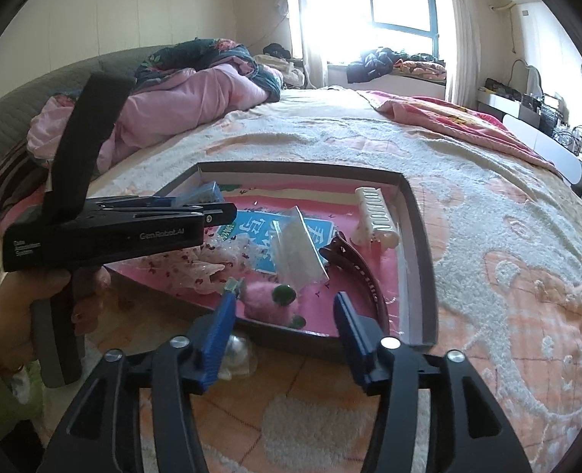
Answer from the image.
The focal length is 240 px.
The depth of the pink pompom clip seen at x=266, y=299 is 14.0 cm.
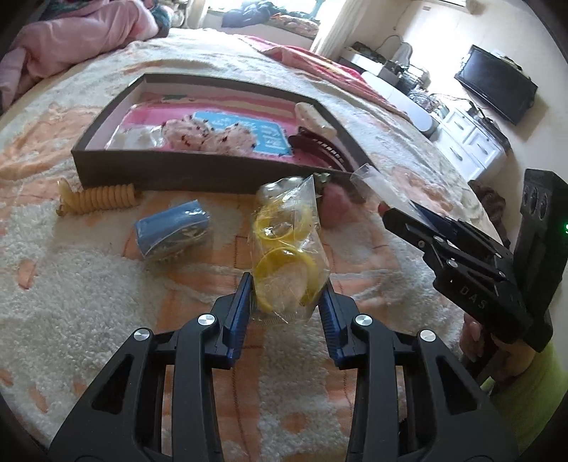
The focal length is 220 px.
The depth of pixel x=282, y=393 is 9.7 cm.
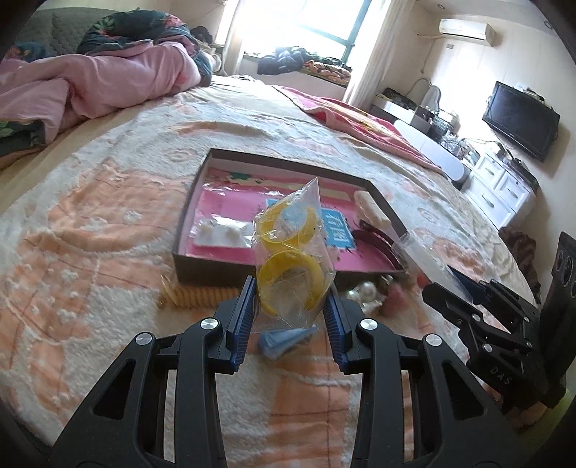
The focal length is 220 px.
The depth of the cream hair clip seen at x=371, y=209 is 31.8 cm.
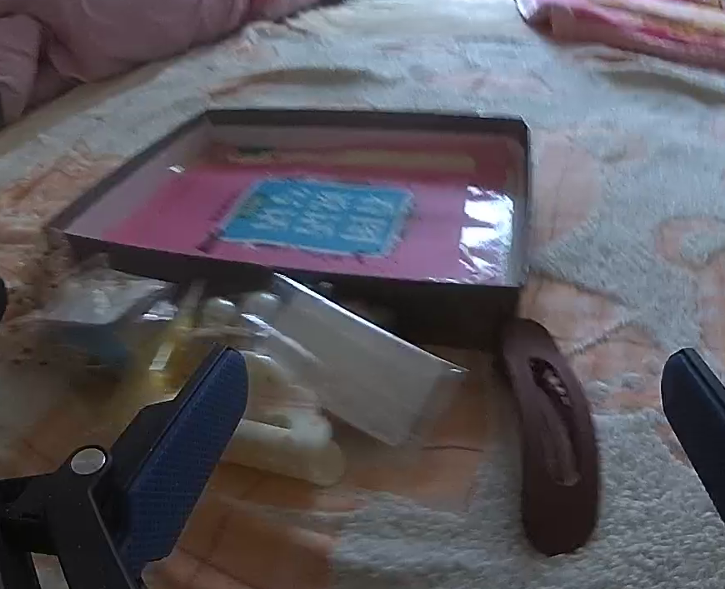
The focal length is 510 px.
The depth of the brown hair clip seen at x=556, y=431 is 17.3 cm.
